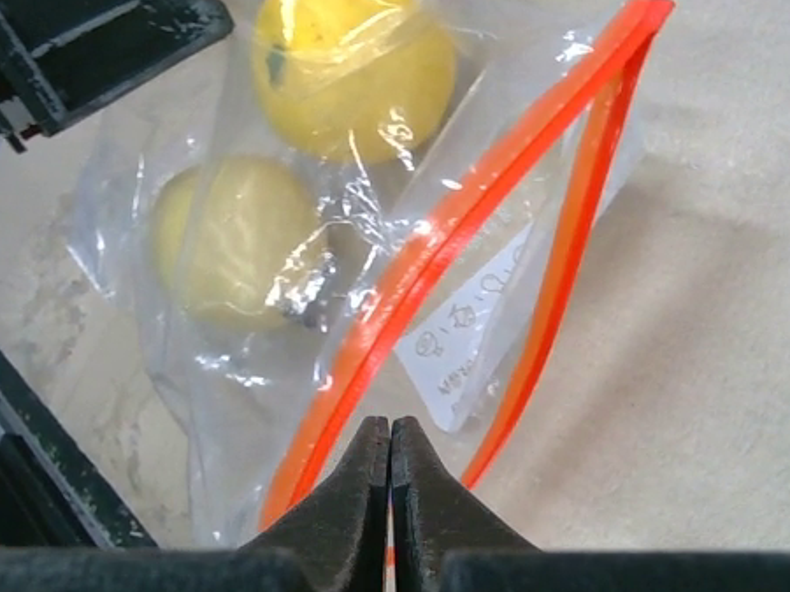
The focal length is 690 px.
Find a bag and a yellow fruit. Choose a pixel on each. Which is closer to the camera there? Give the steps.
Bag: pixel (351, 245), depth: about 28.9 cm
Yellow fruit: pixel (351, 64), depth: about 26.1 cm
Depths: 26.1 < 28.9
Closer to the camera: yellow fruit
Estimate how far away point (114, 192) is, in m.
0.457
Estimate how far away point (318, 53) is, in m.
0.260
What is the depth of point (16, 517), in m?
0.421
